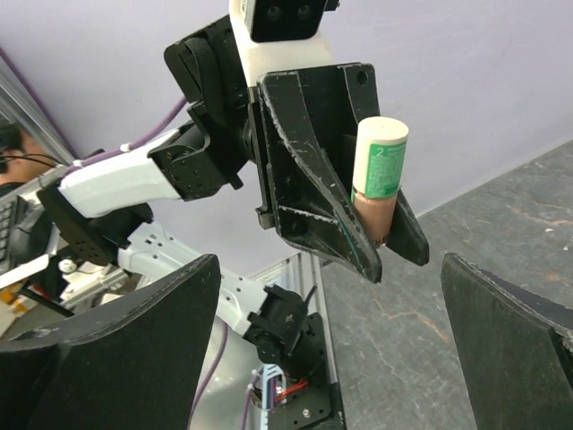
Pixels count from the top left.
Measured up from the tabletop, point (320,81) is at 405mm.
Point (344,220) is 354mm above the tabletop.
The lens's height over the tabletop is 453mm.
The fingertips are 369mm off the tabletop.
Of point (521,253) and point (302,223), point (302,223) is higher.
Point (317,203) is 357mm above the tabletop.
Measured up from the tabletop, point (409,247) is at 323mm.
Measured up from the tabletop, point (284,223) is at 348mm.
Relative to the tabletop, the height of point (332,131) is 376mm.
